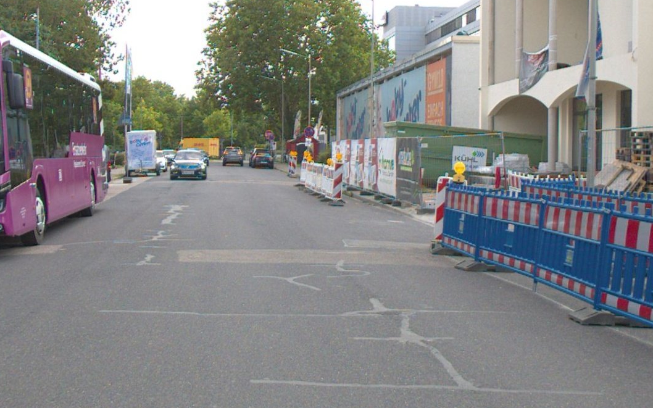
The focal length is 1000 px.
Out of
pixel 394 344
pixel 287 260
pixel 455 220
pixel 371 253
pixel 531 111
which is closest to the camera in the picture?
pixel 394 344

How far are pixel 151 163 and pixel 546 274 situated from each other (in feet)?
160

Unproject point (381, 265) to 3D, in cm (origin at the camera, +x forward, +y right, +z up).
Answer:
(1333, 73, -77)

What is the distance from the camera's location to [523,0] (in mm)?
46865

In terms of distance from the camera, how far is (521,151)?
39.0m

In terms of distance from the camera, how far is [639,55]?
97.2 feet

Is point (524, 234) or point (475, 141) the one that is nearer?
point (524, 234)

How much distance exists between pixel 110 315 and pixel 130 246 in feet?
20.3

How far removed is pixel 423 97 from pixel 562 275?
50.5 metres

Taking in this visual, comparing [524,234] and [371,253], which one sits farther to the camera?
[371,253]

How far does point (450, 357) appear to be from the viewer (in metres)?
7.52

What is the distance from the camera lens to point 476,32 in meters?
52.4

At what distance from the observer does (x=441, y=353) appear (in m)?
7.70

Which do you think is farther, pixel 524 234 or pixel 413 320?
pixel 524 234

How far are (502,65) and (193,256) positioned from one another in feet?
115

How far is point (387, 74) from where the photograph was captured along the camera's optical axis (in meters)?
75.1

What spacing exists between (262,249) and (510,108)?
33.8 meters

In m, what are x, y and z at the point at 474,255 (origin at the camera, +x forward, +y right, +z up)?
(14.21, 2.09, -0.69)

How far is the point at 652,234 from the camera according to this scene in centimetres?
908

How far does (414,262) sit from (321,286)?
316cm

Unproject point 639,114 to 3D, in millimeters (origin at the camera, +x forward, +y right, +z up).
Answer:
(29723, 9301, 2544)

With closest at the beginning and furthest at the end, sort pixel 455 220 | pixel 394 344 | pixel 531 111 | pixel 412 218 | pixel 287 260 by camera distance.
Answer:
pixel 394 344 < pixel 287 260 < pixel 455 220 < pixel 412 218 < pixel 531 111

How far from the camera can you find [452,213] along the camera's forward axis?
15880mm
